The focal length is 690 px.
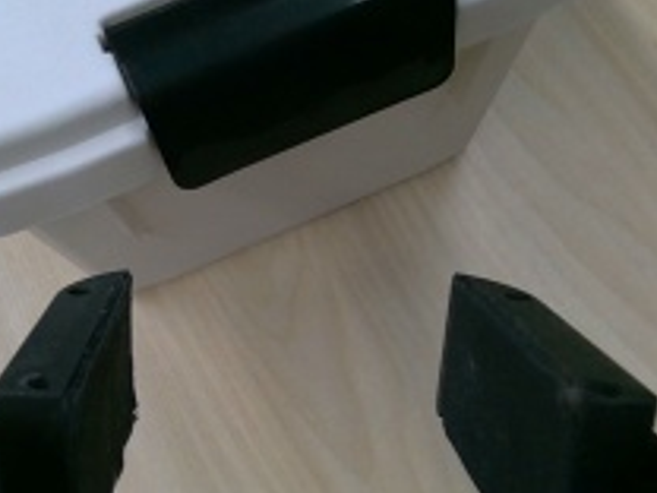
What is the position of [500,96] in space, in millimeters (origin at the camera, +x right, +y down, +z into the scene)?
(68, -61, 295)

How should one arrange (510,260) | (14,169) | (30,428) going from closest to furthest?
(30,428) → (14,169) → (510,260)

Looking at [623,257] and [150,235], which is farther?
[623,257]

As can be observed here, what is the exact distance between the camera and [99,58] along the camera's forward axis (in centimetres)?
13.1

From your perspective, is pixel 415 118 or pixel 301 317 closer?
pixel 415 118

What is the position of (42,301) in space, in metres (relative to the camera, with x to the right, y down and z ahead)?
(-0.115, 0.022, 0.263)

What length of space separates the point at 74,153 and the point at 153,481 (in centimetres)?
15.3

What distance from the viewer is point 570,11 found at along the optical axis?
0.308m

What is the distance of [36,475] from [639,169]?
0.891 feet

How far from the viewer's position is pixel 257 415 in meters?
0.254

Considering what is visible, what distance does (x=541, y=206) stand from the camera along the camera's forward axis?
28.2 cm

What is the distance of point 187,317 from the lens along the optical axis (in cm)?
26.3

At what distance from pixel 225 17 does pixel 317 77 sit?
22 mm

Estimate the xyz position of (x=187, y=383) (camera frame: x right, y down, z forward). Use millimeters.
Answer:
(-54, 53, 256)

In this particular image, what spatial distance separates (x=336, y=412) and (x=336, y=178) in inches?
3.40

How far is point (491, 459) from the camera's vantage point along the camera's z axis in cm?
9.3

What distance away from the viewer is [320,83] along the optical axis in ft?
0.468

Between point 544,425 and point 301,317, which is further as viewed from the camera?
point 301,317

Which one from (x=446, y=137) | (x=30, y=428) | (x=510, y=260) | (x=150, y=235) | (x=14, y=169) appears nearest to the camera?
(x=30, y=428)

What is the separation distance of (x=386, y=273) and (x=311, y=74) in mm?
141

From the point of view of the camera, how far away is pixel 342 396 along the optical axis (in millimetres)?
257

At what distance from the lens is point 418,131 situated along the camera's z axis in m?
0.229

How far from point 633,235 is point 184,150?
0.202 metres
